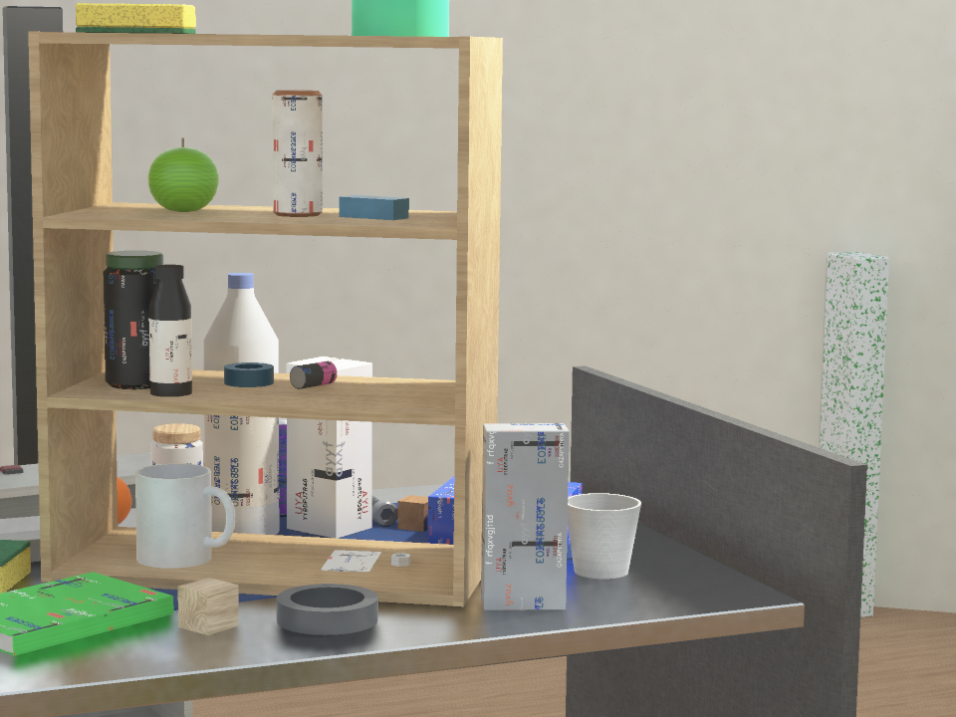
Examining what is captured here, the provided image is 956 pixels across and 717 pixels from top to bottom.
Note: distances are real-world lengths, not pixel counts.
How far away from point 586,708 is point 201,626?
897mm

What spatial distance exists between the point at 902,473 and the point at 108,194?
3.395 meters

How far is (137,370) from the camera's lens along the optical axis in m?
2.135

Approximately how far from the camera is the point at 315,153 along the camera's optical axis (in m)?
2.098

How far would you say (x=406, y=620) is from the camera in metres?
2.003

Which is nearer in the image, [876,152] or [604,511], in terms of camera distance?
[604,511]

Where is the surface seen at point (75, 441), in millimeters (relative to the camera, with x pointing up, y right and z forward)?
(-92, -448, 2178)

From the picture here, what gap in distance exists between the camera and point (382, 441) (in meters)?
5.576

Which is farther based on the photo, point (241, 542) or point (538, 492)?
point (241, 542)

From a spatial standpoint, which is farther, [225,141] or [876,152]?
[225,141]

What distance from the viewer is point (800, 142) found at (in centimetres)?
516.4

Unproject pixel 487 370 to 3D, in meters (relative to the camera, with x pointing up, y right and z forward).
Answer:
(-0.014, 0.010, 2.145)

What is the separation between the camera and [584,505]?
2222mm

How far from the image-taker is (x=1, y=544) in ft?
7.029

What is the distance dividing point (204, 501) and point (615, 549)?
456 mm

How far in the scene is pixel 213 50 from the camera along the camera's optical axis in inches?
217.57

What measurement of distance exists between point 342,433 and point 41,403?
379mm

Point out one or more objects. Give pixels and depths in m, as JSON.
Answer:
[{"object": "book", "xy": [74, 610], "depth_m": 1.957}]
